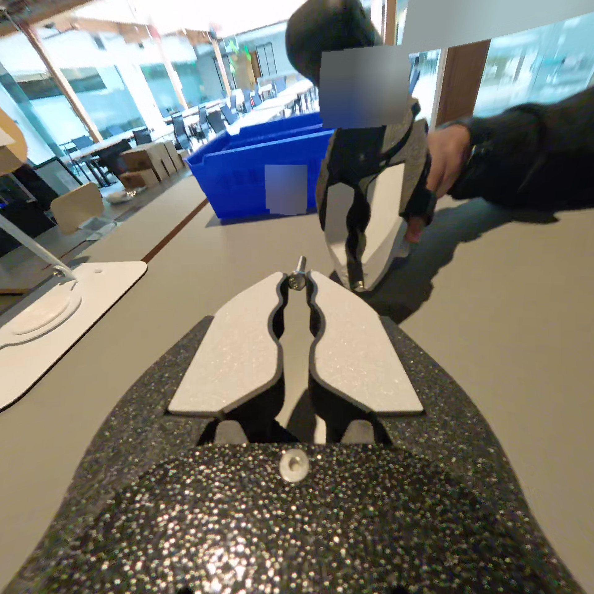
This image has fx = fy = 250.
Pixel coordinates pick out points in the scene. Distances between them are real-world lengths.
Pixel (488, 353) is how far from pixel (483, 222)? Estimated: 0.19 m.
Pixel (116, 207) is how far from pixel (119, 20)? Estimated: 6.00 m.
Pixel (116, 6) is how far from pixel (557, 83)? Estimated: 7.29 m.
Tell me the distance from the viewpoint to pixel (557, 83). I'd say 2.64 m.
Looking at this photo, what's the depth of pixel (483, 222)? That's 0.30 m.
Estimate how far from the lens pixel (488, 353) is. The depth is 0.18 m.
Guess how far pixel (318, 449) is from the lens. Its depth is about 0.05 m.
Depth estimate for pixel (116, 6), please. About 4.73 m from the camera.
